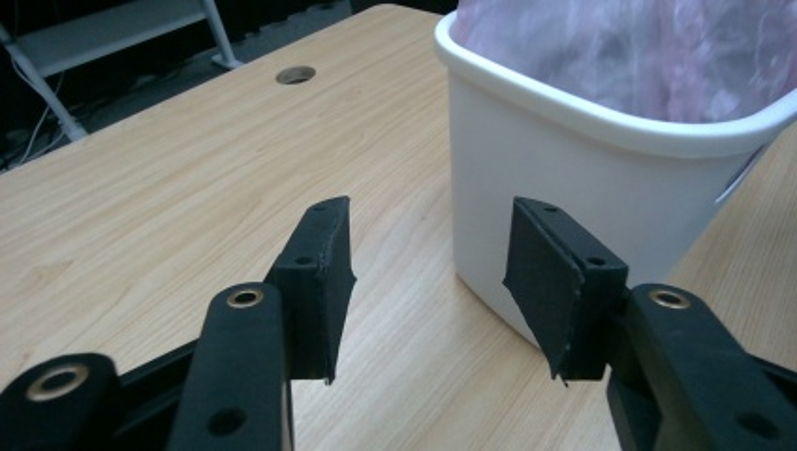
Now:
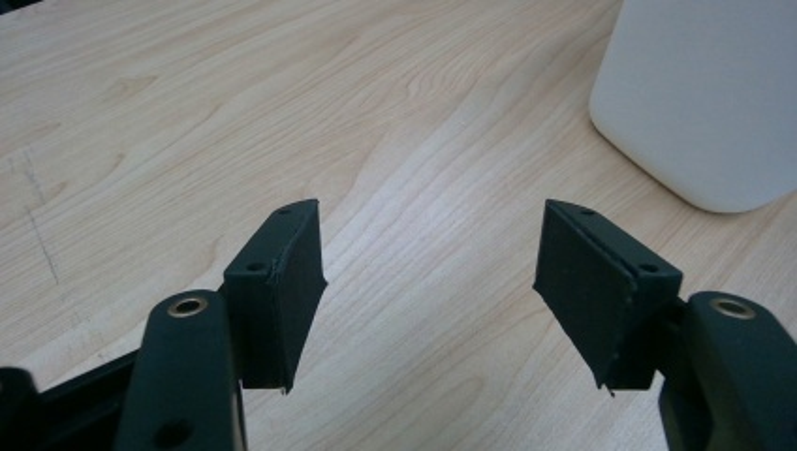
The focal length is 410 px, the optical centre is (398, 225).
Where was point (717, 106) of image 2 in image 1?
hidden
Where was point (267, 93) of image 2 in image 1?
[174, 269]
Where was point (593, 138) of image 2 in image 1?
[461, 288]
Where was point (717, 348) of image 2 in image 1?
on the gripper
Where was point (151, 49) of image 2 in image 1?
[68, 231]
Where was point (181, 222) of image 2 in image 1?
hidden
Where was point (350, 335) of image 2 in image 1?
out of view
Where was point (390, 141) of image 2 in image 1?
hidden
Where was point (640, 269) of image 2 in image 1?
on the gripper
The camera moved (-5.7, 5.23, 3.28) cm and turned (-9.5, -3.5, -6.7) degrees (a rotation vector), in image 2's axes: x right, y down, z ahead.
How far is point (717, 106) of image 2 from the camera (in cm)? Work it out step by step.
In image 1: hidden, so can't triangulate
Depth by eye ≈ 17.0 cm
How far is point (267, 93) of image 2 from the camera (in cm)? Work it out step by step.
In image 1: (174, 269)
Lens distortion: small
With the camera's turn undone = (174, 269) rotated by (9.5, 3.5, 6.7) degrees = (206, 176)
Disparity in y = 176 − 93 = 83 px
Pixels from centre = 176 − 225 = -49 px
Depth = (focal length × move down − pixels from centre × move ahead) ÷ disparity = (410 × 5.23 − (-49) × 3.28) ÷ 83 = (2144.3 − (-160.72)) ÷ 83 = 2305.02 ÷ 83 = 27.8 cm
